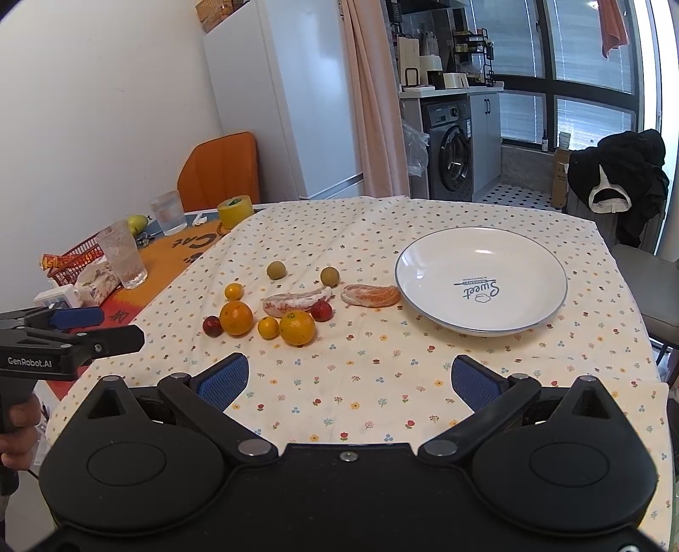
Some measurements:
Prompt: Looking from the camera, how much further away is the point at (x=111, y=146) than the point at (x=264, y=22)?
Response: 16cm.

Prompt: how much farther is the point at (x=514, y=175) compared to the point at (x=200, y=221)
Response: 170cm.

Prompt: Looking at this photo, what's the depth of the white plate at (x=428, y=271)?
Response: 39cm.

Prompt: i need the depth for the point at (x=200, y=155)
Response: 124cm.

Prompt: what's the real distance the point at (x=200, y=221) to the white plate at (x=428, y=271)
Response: 60cm.

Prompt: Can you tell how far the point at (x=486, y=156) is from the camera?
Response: 221cm.

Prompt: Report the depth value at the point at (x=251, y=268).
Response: 50cm.

